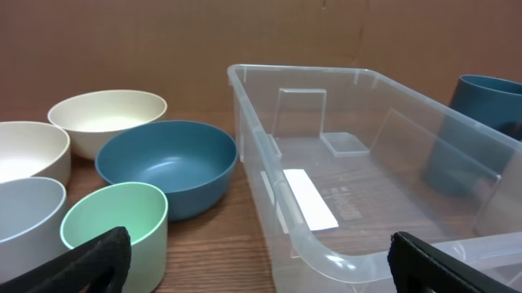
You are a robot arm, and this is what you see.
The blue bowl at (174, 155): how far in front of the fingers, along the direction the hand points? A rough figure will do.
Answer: 295 millimeters forward.
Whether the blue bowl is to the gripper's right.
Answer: nope
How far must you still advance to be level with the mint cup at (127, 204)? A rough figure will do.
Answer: Around 129 millimeters forward.
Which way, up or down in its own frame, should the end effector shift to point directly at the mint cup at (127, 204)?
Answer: To aim directly at the mint cup at (127, 204), the end effector must shift, in its own frame, down.
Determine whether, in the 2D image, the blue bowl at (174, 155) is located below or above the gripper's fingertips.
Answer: The blue bowl at (174, 155) appears above the gripper's fingertips in the 2D image.
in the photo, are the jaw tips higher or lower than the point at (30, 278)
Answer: In the photo, the jaw tips appear higher than the point at (30, 278).
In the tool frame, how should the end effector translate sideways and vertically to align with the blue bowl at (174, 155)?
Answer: It's 137 millimeters left and 120 millimeters down in the gripper's frame.
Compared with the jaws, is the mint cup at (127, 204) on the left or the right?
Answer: Left, that's it.
